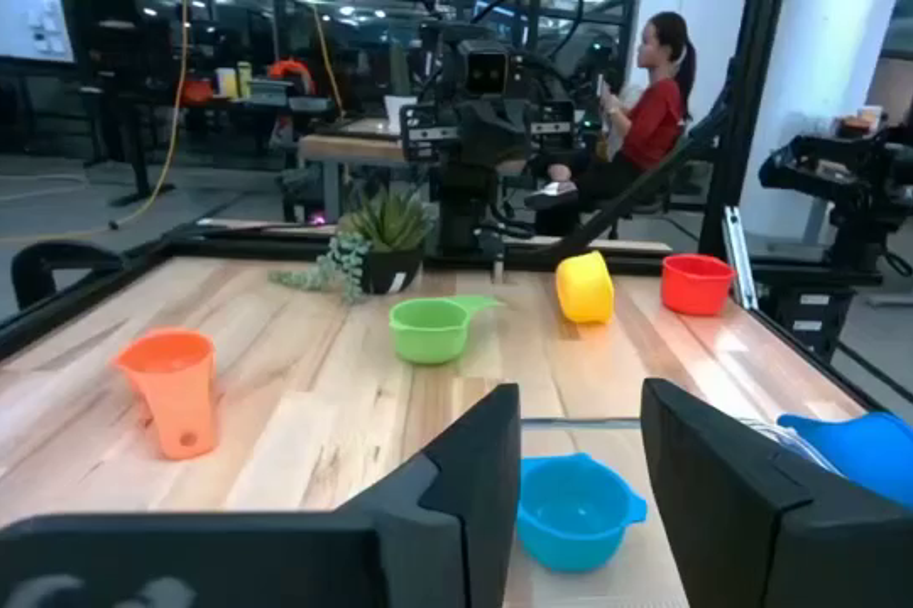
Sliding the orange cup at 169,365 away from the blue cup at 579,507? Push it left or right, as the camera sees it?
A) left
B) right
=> A) left
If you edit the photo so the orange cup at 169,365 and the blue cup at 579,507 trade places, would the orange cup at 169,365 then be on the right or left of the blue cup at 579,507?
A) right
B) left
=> A) right
